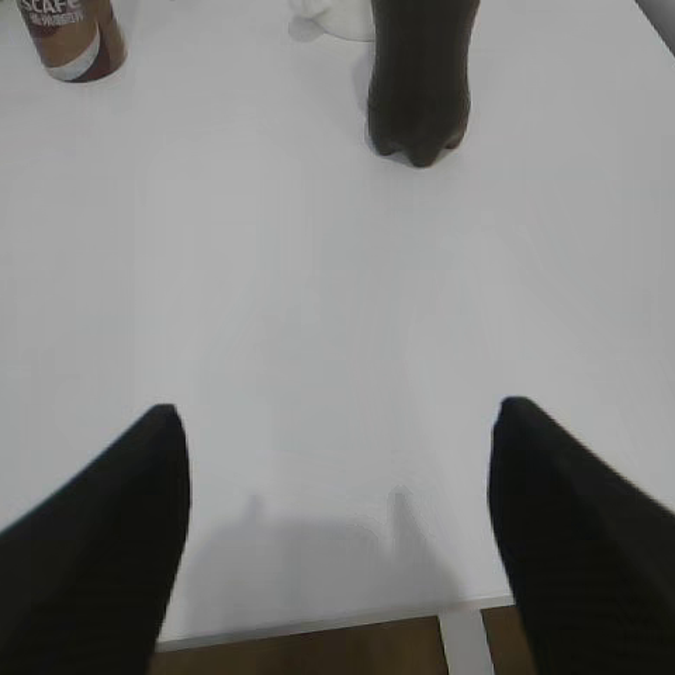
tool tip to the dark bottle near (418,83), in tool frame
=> Right: 0.045 meters / up: 0.032 meters / forward: 0.276 meters
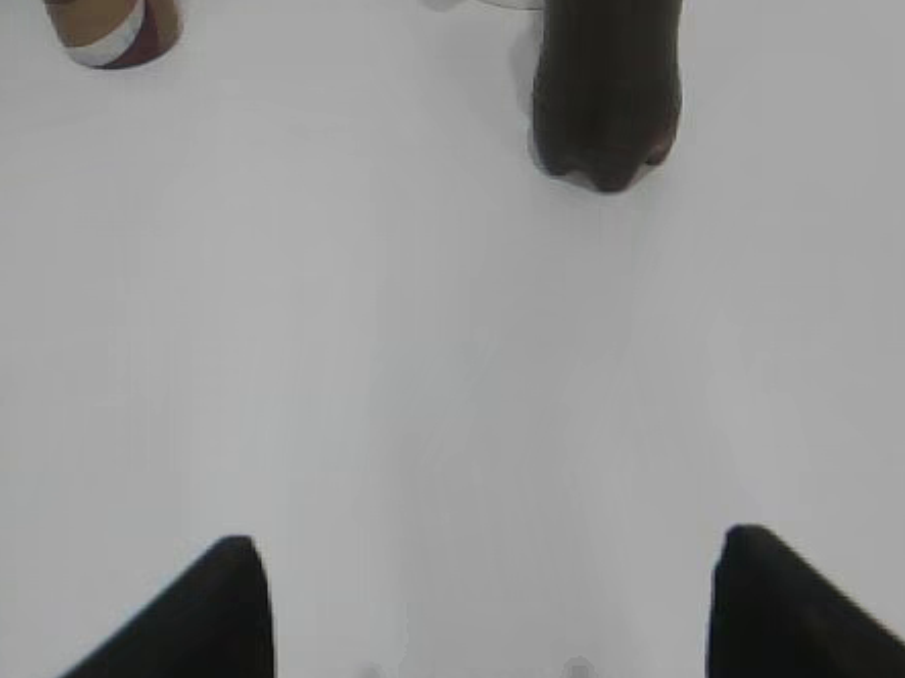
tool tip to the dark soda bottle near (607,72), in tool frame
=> Right: 0.046 meters / up: 0.032 meters / forward: 0.276 meters
